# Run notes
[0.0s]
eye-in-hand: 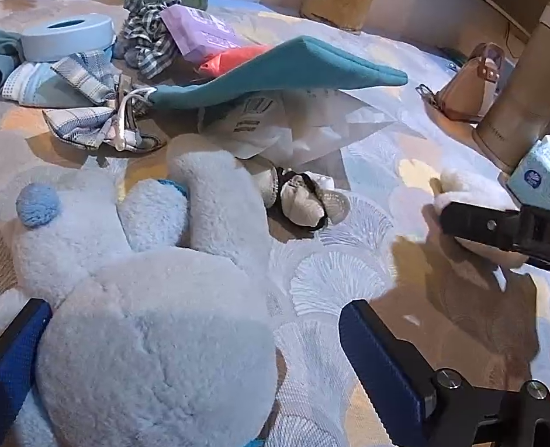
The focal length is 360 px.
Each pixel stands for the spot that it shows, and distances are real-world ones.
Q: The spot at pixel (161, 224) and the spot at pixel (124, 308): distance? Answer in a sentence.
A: The spot at pixel (124, 308) lies at a distance from the spot at pixel (161, 224) of about 0.042 meters.
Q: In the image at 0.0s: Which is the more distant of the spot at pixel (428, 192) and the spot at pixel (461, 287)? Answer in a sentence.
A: For the spot at pixel (428, 192) versus the spot at pixel (461, 287), the deeper object is the spot at pixel (428, 192).
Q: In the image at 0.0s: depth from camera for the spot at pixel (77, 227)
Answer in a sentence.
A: From where the picture was taken, the spot at pixel (77, 227) is about 0.102 meters away.
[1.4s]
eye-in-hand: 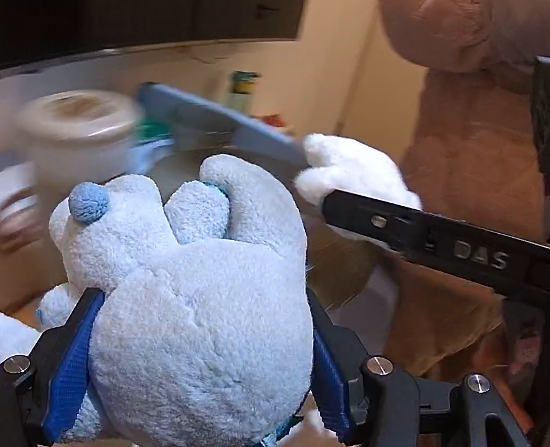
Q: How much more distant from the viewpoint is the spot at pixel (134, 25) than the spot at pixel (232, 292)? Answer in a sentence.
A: Subtracting the depth of the spot at pixel (232, 292) from that of the spot at pixel (134, 25) gives 0.340 meters.
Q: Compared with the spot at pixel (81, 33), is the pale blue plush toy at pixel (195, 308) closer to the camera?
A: Yes.
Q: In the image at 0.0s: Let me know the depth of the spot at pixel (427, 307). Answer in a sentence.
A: The camera sees the spot at pixel (427, 307) at a depth of 0.184 meters.
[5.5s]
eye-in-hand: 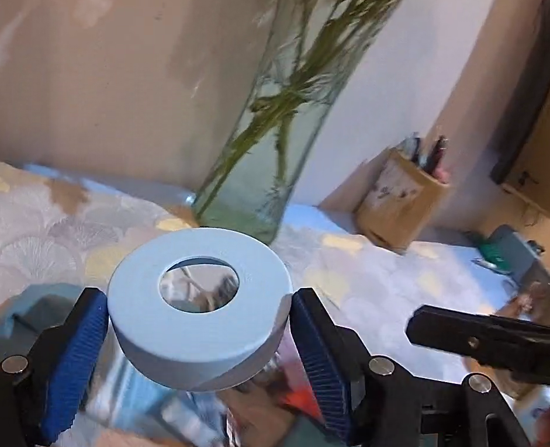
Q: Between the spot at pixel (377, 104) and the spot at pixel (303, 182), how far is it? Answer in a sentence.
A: The actual distance between the spot at pixel (303, 182) and the spot at pixel (377, 104) is close to 0.139 meters.
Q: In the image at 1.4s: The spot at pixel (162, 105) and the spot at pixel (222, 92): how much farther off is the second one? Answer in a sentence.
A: The spot at pixel (222, 92) is more remote from the camera than the spot at pixel (162, 105) by 0.366 meters.
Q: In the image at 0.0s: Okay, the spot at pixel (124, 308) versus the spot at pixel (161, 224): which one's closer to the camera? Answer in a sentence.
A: Comparing how far the spot at pixel (124, 308) and the spot at pixel (161, 224) are from the camera, the nearer is the spot at pixel (124, 308).
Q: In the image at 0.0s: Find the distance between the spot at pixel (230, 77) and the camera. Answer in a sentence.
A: From the lens, the spot at pixel (230, 77) is about 0.141 meters away.
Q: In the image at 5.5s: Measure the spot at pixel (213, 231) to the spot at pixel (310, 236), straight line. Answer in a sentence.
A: In the real scene, the spot at pixel (213, 231) and the spot at pixel (310, 236) are separated by 0.280 meters, point to point.
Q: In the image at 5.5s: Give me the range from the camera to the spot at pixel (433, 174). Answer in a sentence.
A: The spot at pixel (433, 174) appears at a camera distance of 0.437 meters.
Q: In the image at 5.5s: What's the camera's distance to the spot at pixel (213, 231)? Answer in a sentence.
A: The camera sees the spot at pixel (213, 231) at a depth of 0.142 meters.
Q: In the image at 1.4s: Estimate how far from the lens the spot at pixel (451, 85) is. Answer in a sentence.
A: In camera coordinates, the spot at pixel (451, 85) has a depth of 0.407 meters.
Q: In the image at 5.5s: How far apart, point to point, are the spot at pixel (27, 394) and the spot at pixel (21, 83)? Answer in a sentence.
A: The vector from the spot at pixel (27, 394) to the spot at pixel (21, 83) has a length of 0.294 meters.
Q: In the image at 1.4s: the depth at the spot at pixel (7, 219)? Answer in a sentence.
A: The camera is separated from the spot at pixel (7, 219) by 0.217 meters.
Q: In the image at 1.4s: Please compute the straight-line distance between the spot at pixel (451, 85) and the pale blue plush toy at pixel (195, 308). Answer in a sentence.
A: The segment joining the spot at pixel (451, 85) and the pale blue plush toy at pixel (195, 308) has a length of 0.458 meters.
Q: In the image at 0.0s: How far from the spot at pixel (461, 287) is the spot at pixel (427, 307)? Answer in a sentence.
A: A string stretched from the spot at pixel (427, 307) to the spot at pixel (461, 287) would measure 0.041 meters.
